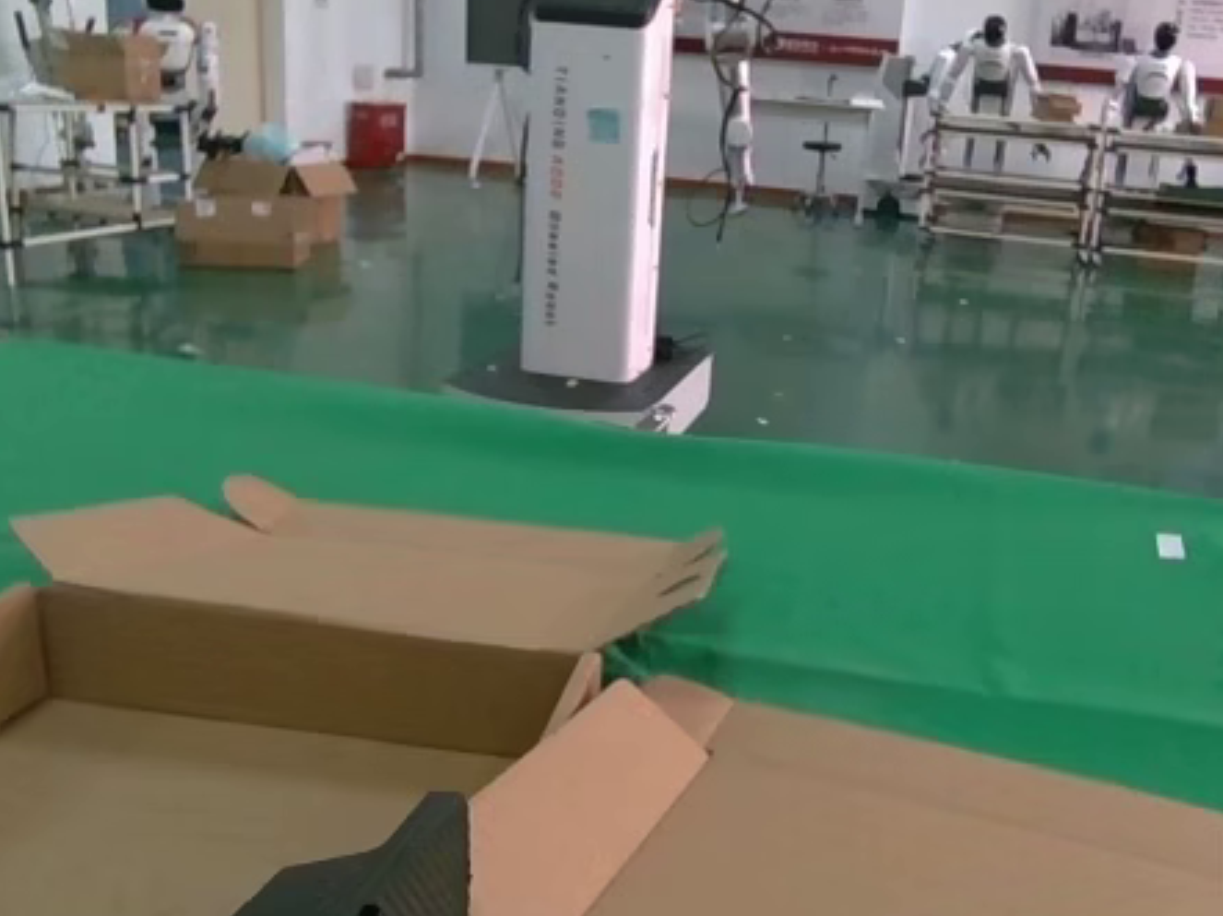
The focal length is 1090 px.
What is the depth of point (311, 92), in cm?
650.3
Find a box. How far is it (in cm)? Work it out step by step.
Position in the image: (253, 214)
Edge pixels: (178, 213), (341, 213)
Size in the image = 341 - 178 = 163 px
True size: about 69.7 cm
Distance from the camera = focal length * true size / size in the image = 1090 * 69.7 / 163 = 466.1 cm
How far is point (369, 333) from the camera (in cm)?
390.5
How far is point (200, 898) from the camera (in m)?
0.364
